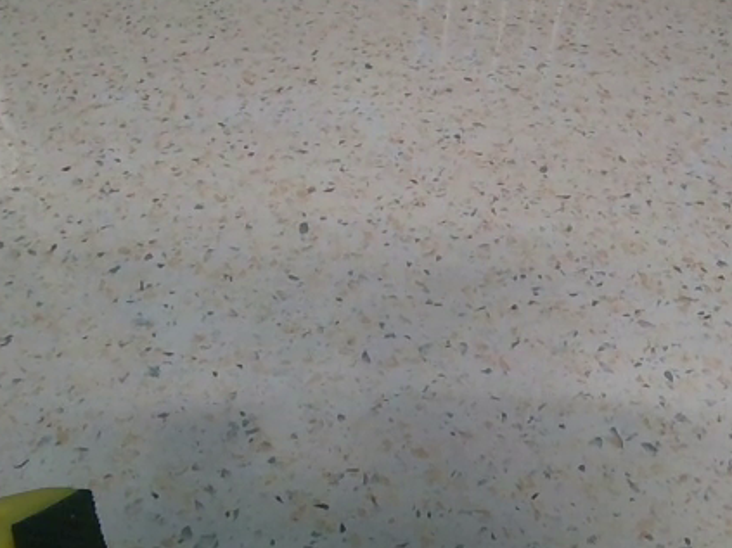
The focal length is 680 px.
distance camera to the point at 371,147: 265 millimeters
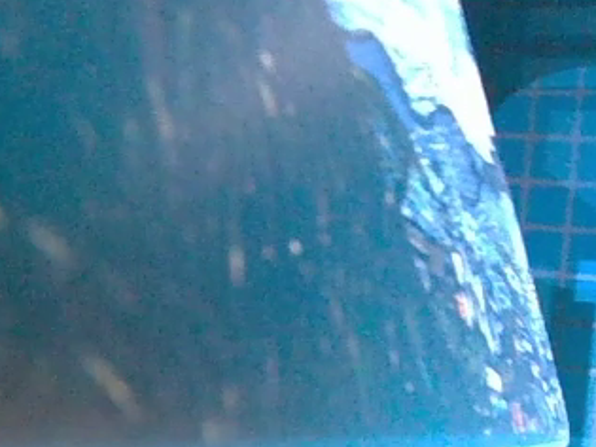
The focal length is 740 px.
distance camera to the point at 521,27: 664 millimeters
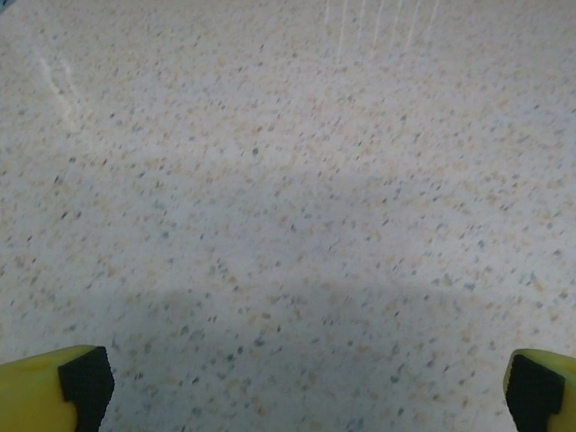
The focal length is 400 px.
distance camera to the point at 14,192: 207 millimeters
